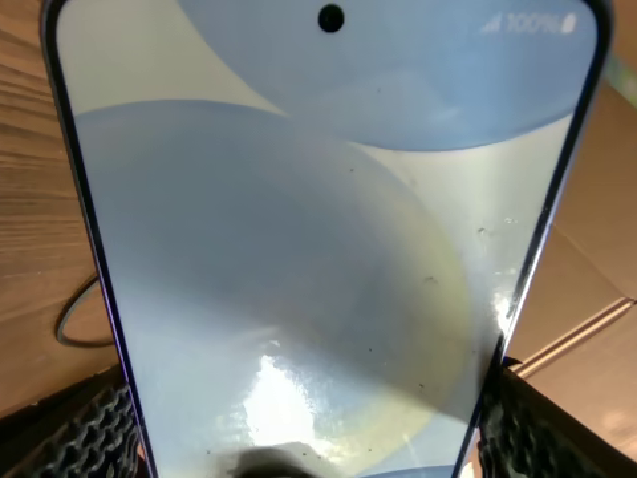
Depth check: is the spot at (498,201) in front of the spot at (51,258) from the camera's point of view? Yes or no?
Yes

Can you tell how far the spot at (309,219) is from the camera, in centimetres?
Approx. 7.3 cm

What distance separates the spot at (498,201) from the spot at (51,258), in centimetres?
Approx. 23.0 cm

Find the depth of the spot at (105,76). In centimetres, please.
Approx. 6.0 cm

Is the spot at (573,124) nearer than 3 cm to the camera or not? Yes or no?
No

